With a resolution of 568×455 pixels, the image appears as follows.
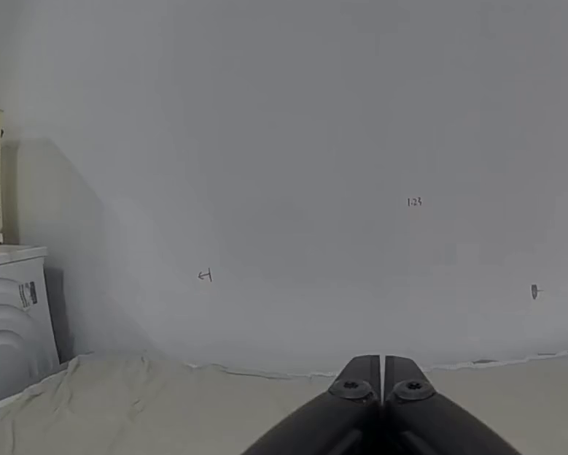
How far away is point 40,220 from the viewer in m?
1.486

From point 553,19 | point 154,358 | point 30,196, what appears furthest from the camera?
point 30,196

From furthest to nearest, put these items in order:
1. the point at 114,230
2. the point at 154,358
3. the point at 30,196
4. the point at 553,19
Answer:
the point at 30,196 → the point at 114,230 → the point at 154,358 → the point at 553,19

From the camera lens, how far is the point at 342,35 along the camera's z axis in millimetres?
1111

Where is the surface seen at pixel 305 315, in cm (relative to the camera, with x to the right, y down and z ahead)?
(5.6, 25.6, 120.8)

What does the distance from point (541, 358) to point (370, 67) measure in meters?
0.960

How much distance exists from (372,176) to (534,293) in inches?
22.83

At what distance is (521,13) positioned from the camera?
37.86 inches

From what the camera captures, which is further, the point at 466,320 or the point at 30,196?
the point at 30,196

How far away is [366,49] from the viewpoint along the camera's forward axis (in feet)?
3.598

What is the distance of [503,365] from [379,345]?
0.355 m

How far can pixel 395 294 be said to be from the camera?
3.717ft

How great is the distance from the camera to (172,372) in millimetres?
1140

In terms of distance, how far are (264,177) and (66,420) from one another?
0.834 meters

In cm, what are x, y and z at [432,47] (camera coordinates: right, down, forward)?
(40.8, -51.0, 104.6)

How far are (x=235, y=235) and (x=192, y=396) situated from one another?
0.478 metres

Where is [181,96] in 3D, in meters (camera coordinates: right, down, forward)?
(-0.336, -0.401, 1.265)

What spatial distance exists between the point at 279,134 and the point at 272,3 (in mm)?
414

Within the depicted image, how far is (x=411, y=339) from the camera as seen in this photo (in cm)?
113.0

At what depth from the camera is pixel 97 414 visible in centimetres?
88.1

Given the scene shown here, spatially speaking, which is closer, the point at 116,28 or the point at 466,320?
the point at 466,320

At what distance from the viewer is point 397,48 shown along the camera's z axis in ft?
3.519

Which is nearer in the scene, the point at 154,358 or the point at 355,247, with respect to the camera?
the point at 355,247
